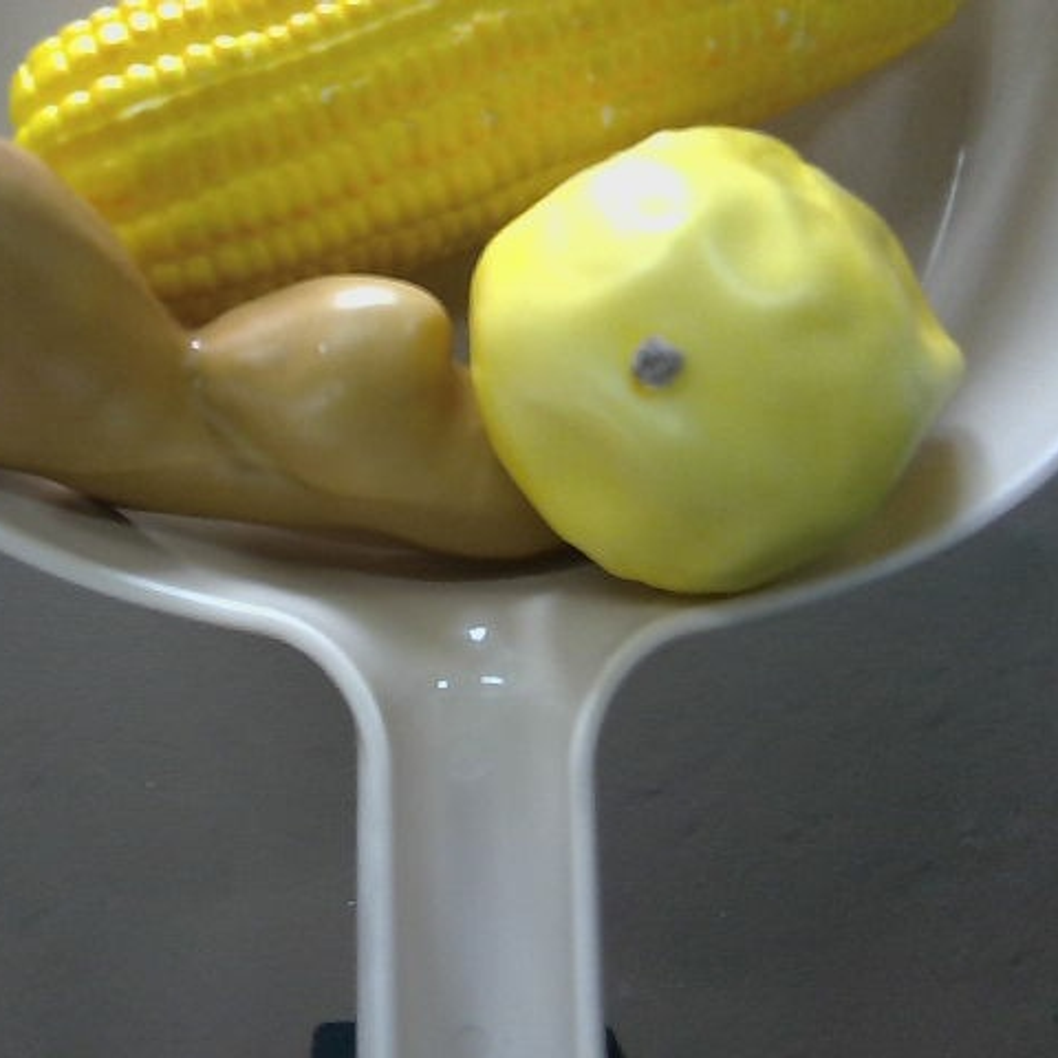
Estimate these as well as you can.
* **width (the lemon-like fruit at <717, 364>):** 2 inches
* **viewer distance to the corn cob at <263, 144>:** 6 inches
* **true distance the corn cob at <263, 144> to the lemon-like fruit at <717, 364>:** 3 inches
